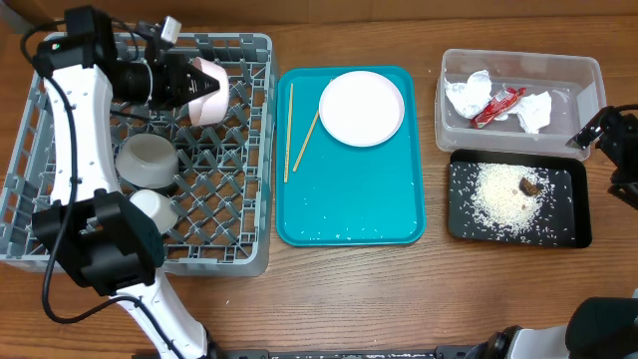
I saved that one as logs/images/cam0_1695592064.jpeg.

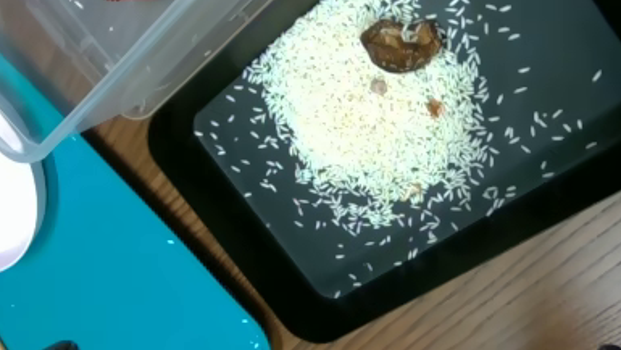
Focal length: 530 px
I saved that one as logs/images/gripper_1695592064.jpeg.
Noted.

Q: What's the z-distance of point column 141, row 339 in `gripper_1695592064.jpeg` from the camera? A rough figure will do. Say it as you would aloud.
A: Forty-five centimetres
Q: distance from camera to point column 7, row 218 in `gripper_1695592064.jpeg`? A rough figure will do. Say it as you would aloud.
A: Forty-five centimetres
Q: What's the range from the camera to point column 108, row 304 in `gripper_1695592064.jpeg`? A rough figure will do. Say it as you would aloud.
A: Forty-five centimetres
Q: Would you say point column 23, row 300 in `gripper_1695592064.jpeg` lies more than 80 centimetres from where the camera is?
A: No
